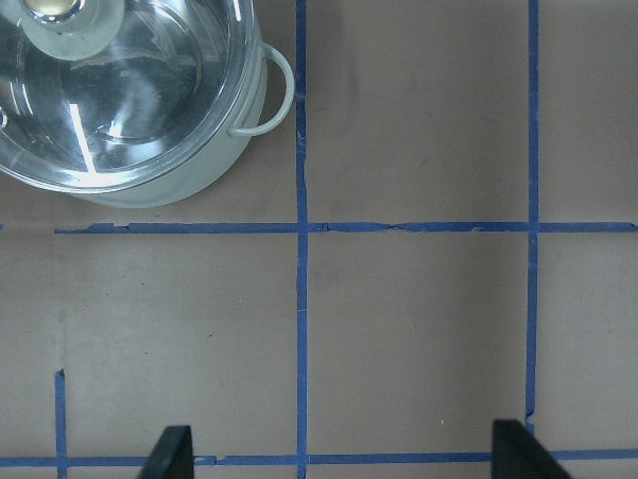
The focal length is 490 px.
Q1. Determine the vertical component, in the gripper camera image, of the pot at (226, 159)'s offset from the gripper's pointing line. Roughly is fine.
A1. 111mm up.

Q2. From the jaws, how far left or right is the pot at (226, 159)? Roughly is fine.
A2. 80mm to the left.

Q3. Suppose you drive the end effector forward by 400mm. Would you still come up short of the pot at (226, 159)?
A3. No.

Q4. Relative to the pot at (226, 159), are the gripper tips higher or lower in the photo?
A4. Lower.

